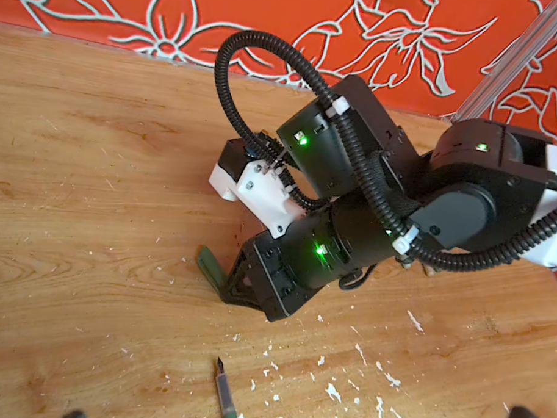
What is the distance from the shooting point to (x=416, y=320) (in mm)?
510

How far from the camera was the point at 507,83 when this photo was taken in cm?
87.3

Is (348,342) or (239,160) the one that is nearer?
(239,160)

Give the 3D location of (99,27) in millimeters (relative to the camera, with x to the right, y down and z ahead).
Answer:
(-246, -235, 567)

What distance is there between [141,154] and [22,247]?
6.39 inches

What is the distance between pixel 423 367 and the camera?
0.47 metres

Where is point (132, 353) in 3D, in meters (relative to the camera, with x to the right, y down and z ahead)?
(-0.122, 0.114, 0.352)

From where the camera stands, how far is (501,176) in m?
0.24

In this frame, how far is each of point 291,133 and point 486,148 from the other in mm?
126

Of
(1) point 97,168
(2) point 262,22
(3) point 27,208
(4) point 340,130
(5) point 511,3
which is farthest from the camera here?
(5) point 511,3

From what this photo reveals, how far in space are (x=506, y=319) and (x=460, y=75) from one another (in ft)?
1.62

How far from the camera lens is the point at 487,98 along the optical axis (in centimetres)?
90.2

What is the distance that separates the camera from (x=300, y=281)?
0.34m

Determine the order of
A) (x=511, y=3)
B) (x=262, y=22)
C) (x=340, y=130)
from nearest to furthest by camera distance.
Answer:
(x=340, y=130) → (x=262, y=22) → (x=511, y=3)

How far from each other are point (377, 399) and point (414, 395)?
0.167 feet

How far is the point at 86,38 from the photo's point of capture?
57.2 cm

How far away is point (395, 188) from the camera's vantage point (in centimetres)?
27.0

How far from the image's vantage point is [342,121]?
0.878ft

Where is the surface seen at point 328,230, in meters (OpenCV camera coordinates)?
(0.039, 0.015, 0.318)

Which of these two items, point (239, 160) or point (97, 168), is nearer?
point (239, 160)

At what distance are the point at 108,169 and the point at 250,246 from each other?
0.665 feet

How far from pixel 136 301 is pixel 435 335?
1.166ft

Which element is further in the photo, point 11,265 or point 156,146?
point 156,146
